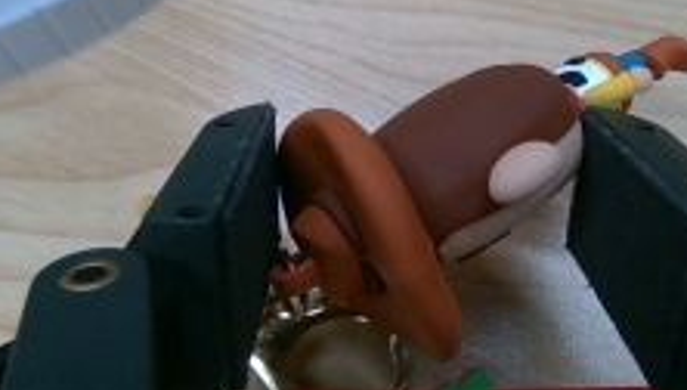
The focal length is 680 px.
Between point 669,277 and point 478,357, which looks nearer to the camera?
point 669,277

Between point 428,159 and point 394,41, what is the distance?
0.217 feet

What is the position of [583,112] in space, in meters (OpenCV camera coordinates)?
(0.035, -0.012, 0.095)

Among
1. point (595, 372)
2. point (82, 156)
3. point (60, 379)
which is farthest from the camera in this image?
point (82, 156)

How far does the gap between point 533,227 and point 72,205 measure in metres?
0.090

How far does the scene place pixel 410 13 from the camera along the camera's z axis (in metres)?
0.149

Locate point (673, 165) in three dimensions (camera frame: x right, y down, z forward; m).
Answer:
(0.040, -0.004, 0.080)

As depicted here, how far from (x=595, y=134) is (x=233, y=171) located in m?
0.049

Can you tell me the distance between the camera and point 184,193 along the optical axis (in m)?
0.079

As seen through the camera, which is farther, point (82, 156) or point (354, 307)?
point (82, 156)

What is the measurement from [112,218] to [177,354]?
2.46 inches

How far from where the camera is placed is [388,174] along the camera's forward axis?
8.4 centimetres

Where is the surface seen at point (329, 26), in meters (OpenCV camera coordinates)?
(-0.003, -0.038, 0.150)

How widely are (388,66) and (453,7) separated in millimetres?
22

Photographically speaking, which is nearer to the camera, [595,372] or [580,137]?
[580,137]

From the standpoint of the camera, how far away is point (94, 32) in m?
0.151

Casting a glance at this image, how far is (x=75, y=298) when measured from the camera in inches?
2.58

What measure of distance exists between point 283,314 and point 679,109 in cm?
9.1

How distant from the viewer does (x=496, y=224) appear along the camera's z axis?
0.296ft

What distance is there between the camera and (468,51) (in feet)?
0.472

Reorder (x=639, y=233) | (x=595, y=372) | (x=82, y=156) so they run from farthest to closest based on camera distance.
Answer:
1. (x=82, y=156)
2. (x=595, y=372)
3. (x=639, y=233)

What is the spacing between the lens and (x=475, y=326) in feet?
0.394

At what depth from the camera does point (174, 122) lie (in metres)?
0.142
